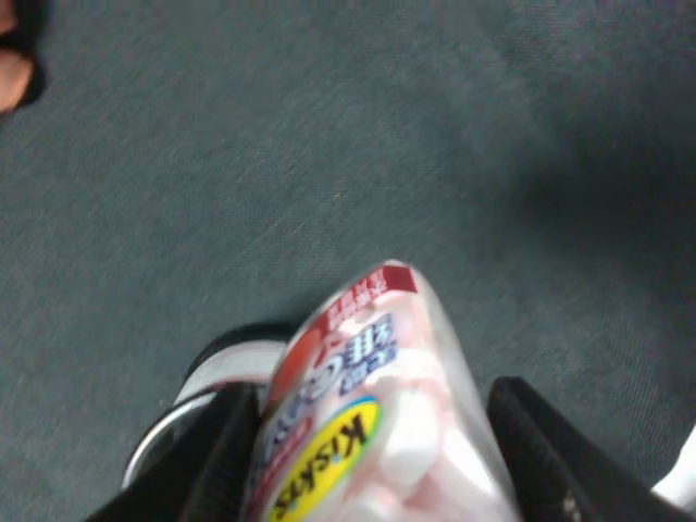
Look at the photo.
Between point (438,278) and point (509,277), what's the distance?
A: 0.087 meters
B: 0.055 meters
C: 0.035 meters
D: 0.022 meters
C
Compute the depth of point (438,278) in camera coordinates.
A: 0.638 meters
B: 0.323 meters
B
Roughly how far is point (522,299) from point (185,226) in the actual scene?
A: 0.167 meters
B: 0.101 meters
A
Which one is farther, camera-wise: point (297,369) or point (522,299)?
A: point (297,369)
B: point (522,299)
B
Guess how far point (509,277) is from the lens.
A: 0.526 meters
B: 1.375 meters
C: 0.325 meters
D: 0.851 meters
C
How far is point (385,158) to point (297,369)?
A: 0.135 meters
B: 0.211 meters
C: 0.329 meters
B
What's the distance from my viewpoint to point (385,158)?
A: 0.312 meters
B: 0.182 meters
A
